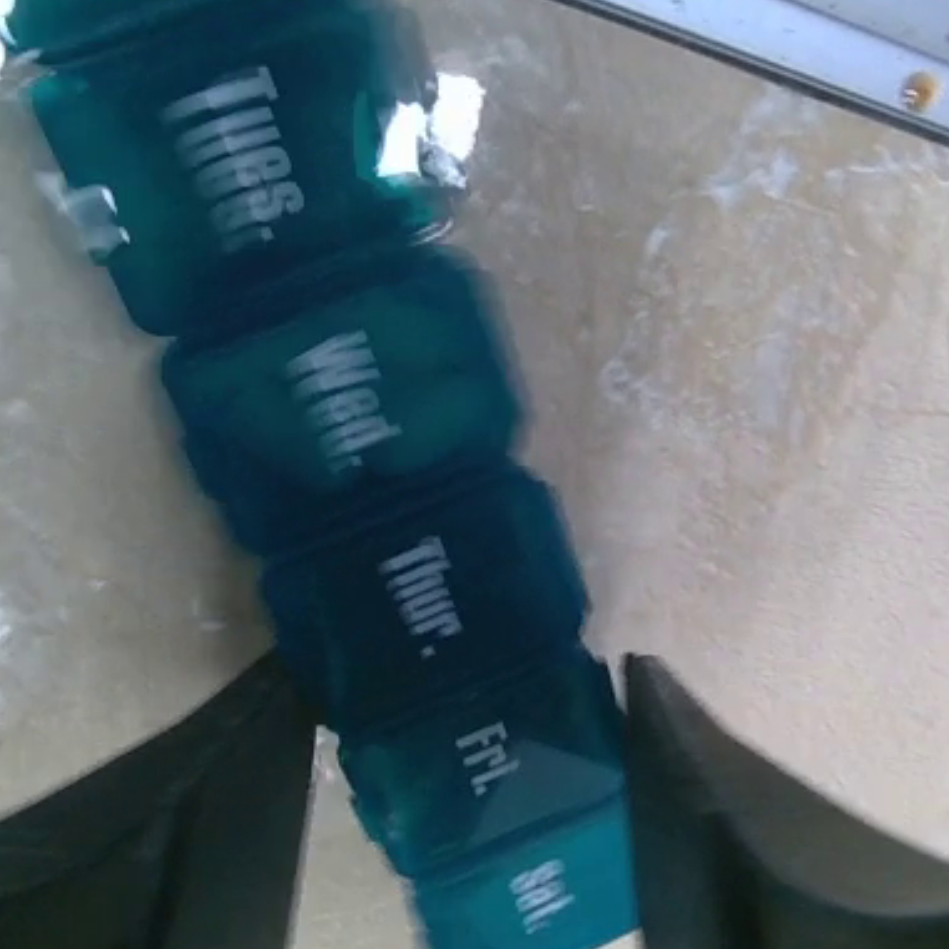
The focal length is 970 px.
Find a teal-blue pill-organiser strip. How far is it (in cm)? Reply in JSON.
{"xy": [225, 83], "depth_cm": 10.2}
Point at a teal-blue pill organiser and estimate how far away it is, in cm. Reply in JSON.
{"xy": [232, 150], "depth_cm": 10.4}
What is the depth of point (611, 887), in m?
0.142
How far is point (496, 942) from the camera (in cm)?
14.1
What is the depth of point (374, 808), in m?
0.131
